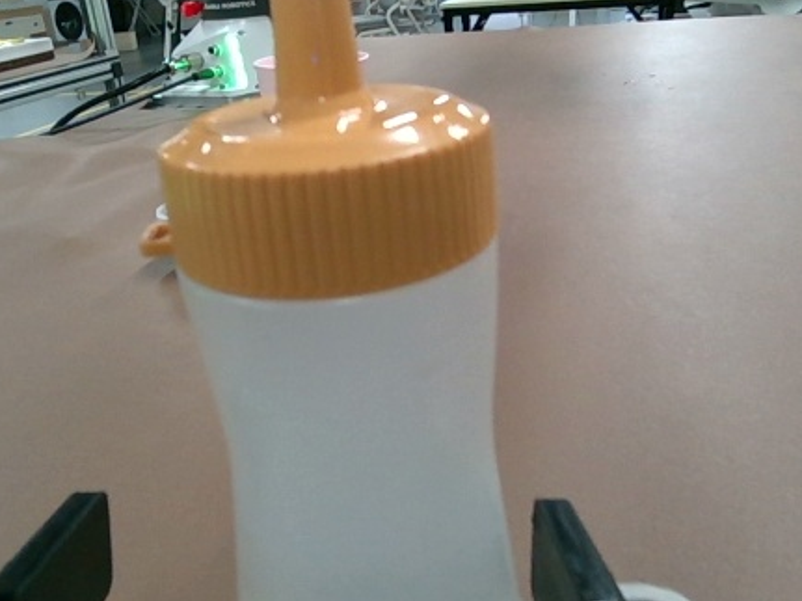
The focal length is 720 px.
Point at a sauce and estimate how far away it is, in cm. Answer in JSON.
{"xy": [352, 414], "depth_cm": 9.8}
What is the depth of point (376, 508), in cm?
10.5
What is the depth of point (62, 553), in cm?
12.7
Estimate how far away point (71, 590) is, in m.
0.131
